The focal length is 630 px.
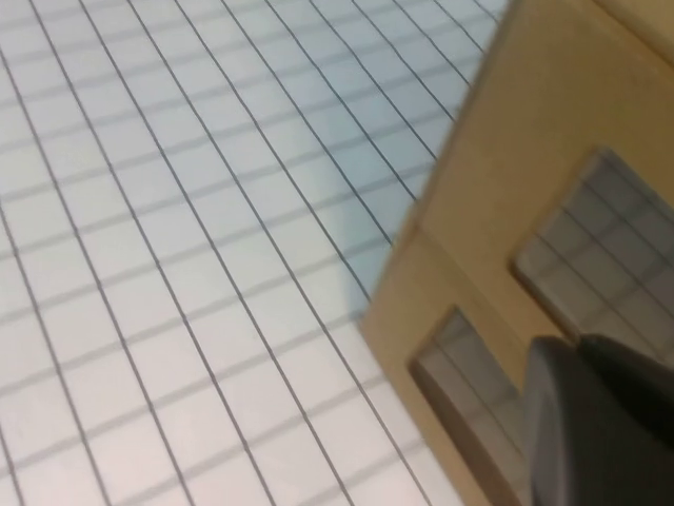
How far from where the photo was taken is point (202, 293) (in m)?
0.440

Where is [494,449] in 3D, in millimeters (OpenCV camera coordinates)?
(87, 100, 337)

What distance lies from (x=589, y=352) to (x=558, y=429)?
1.66 inches

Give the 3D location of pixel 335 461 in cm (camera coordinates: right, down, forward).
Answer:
(0.4, 12.1, 38.3)

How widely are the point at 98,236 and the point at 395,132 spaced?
0.259 metres

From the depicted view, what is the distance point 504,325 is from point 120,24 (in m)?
0.488

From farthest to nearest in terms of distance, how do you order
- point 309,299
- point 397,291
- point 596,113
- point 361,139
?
point 361,139 > point 309,299 > point 397,291 > point 596,113

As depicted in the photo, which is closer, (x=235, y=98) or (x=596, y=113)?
(x=596, y=113)

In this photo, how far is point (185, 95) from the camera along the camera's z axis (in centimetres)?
55.2

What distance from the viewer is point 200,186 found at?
1.626 ft

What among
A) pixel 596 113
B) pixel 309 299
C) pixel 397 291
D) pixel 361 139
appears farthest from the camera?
pixel 361 139

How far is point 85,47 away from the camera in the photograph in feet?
1.888

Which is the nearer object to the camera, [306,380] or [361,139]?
[306,380]

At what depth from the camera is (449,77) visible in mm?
601

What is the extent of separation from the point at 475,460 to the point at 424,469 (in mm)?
44

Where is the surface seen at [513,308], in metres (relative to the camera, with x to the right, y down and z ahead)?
(0.077, 0.020, 0.265)

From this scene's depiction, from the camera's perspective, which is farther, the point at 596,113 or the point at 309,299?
the point at 309,299

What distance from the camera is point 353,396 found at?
16.02 inches

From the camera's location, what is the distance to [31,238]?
452mm

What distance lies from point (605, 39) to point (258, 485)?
29.5cm

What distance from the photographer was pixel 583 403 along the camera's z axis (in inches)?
2.99

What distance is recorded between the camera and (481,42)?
0.637 metres

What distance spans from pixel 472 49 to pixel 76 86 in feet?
1.215
